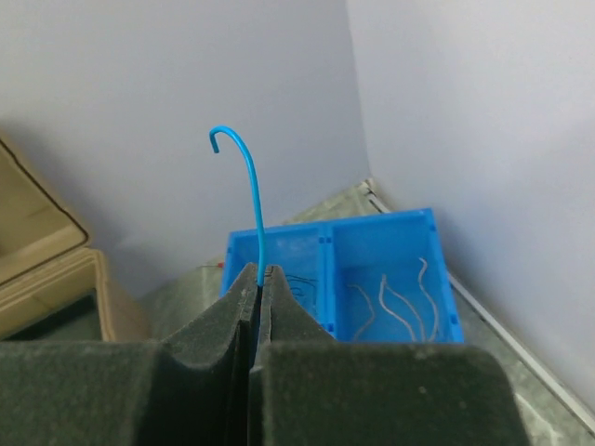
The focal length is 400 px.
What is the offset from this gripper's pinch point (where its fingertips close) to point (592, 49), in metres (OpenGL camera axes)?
(0.223, 0.141, -0.146)

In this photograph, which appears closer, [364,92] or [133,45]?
[133,45]

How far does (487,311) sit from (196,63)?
53.4 cm

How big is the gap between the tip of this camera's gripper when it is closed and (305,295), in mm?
514

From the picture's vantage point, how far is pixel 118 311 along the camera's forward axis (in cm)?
56.1

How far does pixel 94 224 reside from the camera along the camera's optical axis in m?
0.620

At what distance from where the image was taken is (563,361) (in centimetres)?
51.6

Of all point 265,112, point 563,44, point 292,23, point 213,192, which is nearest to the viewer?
point 563,44

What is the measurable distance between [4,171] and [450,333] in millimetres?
594

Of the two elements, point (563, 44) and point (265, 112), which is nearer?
point (563, 44)

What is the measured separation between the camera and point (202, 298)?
703 millimetres

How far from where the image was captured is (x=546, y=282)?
470 mm

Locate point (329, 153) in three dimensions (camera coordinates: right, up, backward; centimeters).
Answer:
(5.6, 12.4, -72.6)

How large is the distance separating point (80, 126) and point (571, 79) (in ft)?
1.770

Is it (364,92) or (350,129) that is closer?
(364,92)

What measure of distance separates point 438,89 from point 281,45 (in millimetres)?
228

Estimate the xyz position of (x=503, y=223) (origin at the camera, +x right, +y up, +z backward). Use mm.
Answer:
(244, 0, -490)

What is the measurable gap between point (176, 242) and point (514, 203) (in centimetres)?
52.5

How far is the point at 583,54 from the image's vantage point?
30.2 cm

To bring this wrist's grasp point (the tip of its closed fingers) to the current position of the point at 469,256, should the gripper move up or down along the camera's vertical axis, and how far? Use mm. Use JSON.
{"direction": "down", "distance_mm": 32}

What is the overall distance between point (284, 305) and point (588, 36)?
0.324m

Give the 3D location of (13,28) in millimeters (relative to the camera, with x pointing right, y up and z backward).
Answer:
(-316, 217, -428)

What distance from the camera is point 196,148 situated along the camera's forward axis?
2.004 ft

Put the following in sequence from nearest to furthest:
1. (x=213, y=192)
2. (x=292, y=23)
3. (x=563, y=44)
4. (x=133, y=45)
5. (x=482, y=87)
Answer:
1. (x=563, y=44)
2. (x=482, y=87)
3. (x=133, y=45)
4. (x=292, y=23)
5. (x=213, y=192)

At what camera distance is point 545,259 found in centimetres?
45.3

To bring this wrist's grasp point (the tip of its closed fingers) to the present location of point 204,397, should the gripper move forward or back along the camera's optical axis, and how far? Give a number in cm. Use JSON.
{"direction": "back", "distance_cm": 10.0}

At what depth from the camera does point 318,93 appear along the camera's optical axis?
638 mm
